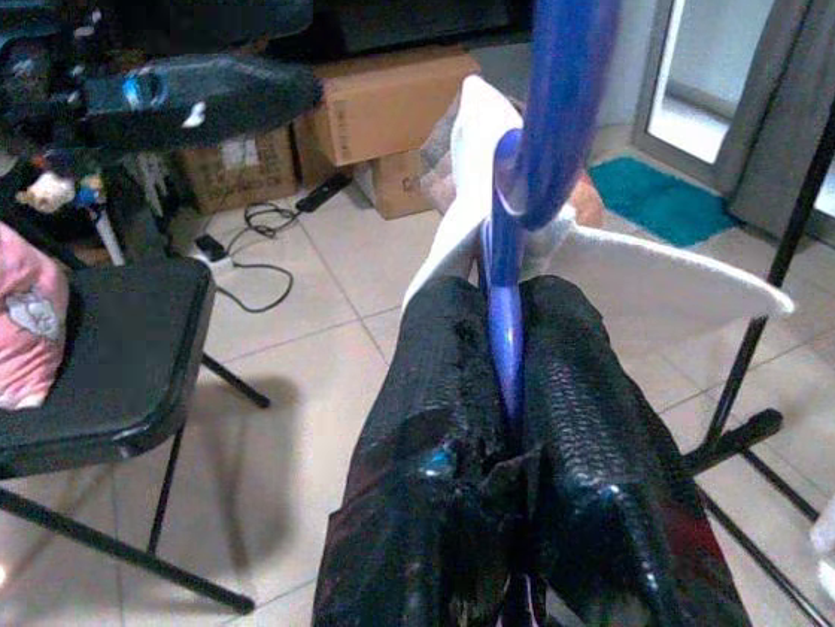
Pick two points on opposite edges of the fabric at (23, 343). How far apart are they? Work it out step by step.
Actual size ≈ 21.9 cm
Endpoints: (23, 241), (23, 408)
Size in pixels = 408 − 241 = 167 px
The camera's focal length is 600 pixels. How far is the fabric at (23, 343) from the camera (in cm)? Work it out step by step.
Depth = focal length × actual size ÷ size in pixels = 600 × 21.9 ÷ 167 = 78.7 cm
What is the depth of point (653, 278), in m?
0.107
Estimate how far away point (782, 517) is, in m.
0.926
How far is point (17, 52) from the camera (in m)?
0.168
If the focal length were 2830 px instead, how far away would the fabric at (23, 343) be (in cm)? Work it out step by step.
Depth = focal length × actual size ÷ size in pixels = 2830 × 21.9 ÷ 167 = 371.1 cm
